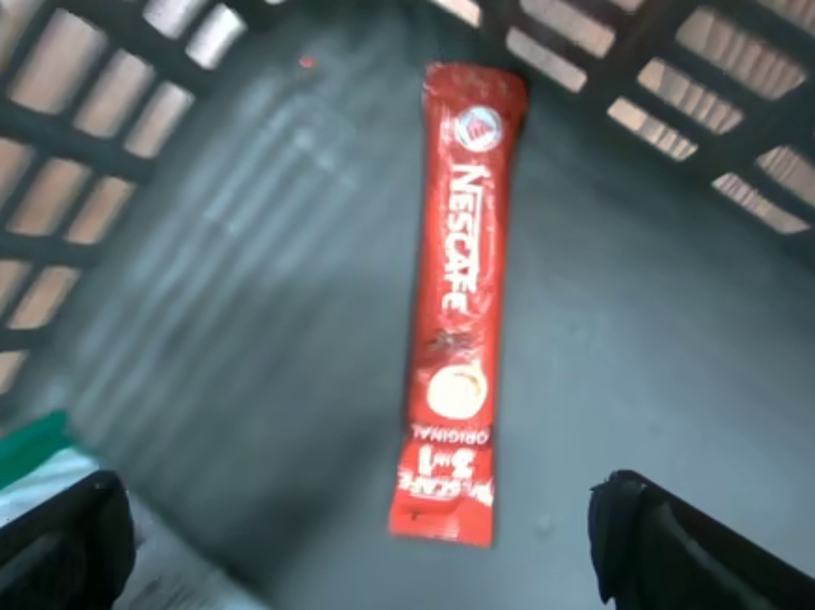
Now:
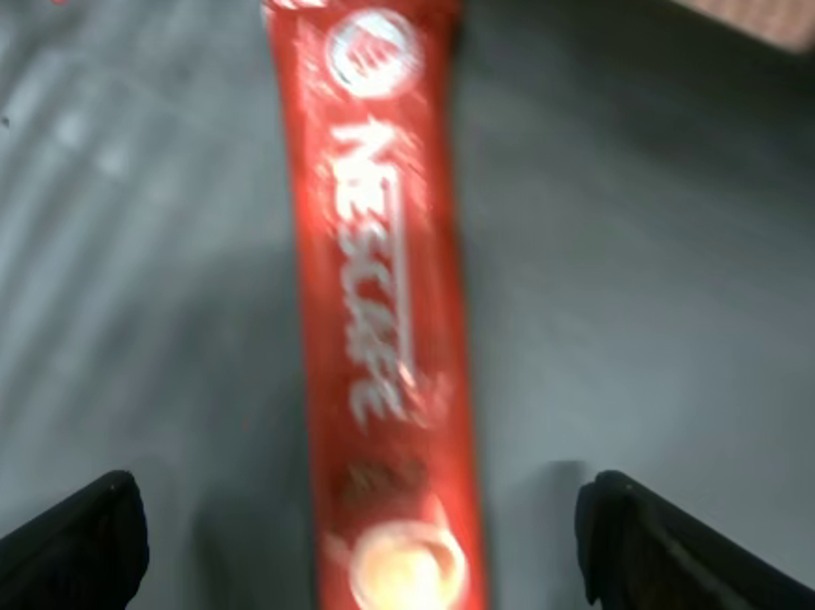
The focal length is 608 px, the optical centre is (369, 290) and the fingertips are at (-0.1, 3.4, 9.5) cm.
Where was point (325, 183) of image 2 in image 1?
[444, 190]
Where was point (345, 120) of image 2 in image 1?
[459, 160]
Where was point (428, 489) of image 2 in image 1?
[475, 350]
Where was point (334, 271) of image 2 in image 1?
[442, 235]
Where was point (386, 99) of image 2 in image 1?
[483, 153]
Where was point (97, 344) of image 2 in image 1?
[301, 259]
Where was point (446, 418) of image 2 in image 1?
[488, 318]
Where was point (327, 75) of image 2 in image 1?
[453, 135]
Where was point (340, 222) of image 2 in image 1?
[449, 211]
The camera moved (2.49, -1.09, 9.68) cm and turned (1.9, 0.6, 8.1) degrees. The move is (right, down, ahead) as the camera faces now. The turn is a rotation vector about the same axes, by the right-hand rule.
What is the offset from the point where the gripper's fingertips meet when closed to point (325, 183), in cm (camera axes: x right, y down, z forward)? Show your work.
In image 1: (444, 190)
Lens distortion: small
Without the rotation = (444, 190) rotated by (-1.9, -0.6, -8.1) degrees = (424, 202)
Disparity in x = 424 - 325 = 99 px
Pixels from centre = 424 - 369 = 55 px
Depth = (focal length * move right - pixels from centre * move ahead) / disparity = (608 * 2.49 - 55 * 9.68) / 99 = (1513.92 - 532.4) / 99 = 981.52 / 99 = 9.9 cm
Right of the camera = (x - centre x) * depth / focal length = (325 - 369) * 9.9 / 608 = -0.7 cm
Down from the camera = (y - centre y) * depth / focal length = (183 - 290) * 9.9 / 608 = -1.7 cm
From the fingertips = (right, down, depth) - fingertips = (-0.7, -1.7, 9.9) - (-0.1, 3.4, 9.5) = (-0.6, -5.1, 0.4) cm
Between the fingers? no
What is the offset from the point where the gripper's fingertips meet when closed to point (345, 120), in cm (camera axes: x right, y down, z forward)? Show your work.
In image 1: (459, 160)
Lens distortion: small
Without the rotation = (459, 160) rotated by (-1.9, -0.6, -8.1) degrees = (434, 170)
Disparity in x = 434 - 345 = 89 px
Pixels from centre = 434 - 369 = 65 px
Depth = (focal length * move right - pixels from centre * move ahead) / disparity = (608 * 2.49 - 65 * 9.68) / 89 = (1513.92 - 629.2) / 89 = 884.72 / 89 = 9.9 cm
Right of the camera = (x - centre x) * depth / focal length = (345 - 369) * 9.9 / 608 = -0.4 cm
Down from the camera = (y - centre y) * depth / focal length = (120 - 290) * 9.9 / 608 = -2.8 cm
From the fingertips = (right, down, depth) - fingertips = (-0.4, -2.8, 9.9) - (-0.1, 3.4, 9.5) = (-0.3, -6.2, 0.4) cm
Between the fingers? no
